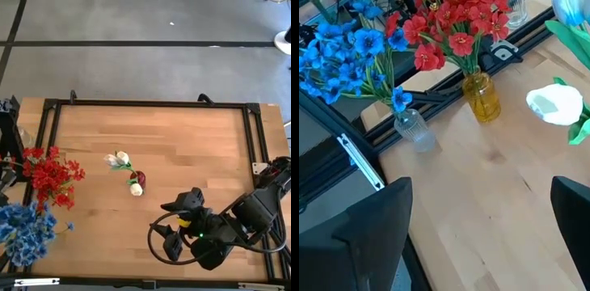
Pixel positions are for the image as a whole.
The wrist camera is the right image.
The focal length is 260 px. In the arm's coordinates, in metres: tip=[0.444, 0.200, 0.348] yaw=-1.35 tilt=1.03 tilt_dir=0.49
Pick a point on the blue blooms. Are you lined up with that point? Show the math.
Blue blooms: pixel (343, 52)
Where the gripper would land if lowered straight down: (566, 285)
Offset right in the image ≈ -0.200 m
Offset up in the image ≈ 0.254 m
Image right, in the arm's axes = (cos(yaw), sin(yaw)) = (cos(-1.35), sin(-1.35)) = (0.219, -0.976)
Image up, in the arm's axes = (-sin(yaw), cos(yaw)) = (0.976, 0.219)
Move = offset right · image right + offset up · image up = -0.200 · (0.219, -0.976) + 0.254 · (0.976, 0.219) = (0.204, 0.251) m
New position = tip + move = (0.444, 0.200) + (0.204, 0.251) = (0.648, 0.451) m
Distance to move = √(0.204² + 0.251²) = 0.323 m
Lined up (within 0.02 m)? 0.323 ≥ 0.02, so no
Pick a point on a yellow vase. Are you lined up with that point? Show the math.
Yellow vase: pixel (481, 97)
Where the gripper would land if lowered straight down: (566, 285)
Offset right in the image ≈ -0.084 m
Offset up in the image ≈ 0.333 m
Image right, in the arm's axes = (cos(yaw), sin(yaw)) = (cos(-1.35), sin(-1.35)) = (0.219, -0.976)
Image up, in the arm's axes = (-sin(yaw), cos(yaw)) = (0.976, 0.219)
Move = offset right · image right + offset up · image up = -0.084 · (0.219, -0.976) + 0.333 · (0.976, 0.219) = (0.307, 0.155) m
New position = tip + move = (0.444, 0.200) + (0.307, 0.155) = (0.751, 0.355) m
Distance to move = √(0.307² + 0.155²) = 0.344 m
Lined up (within 0.02 m)? 0.344 ≥ 0.02, so no
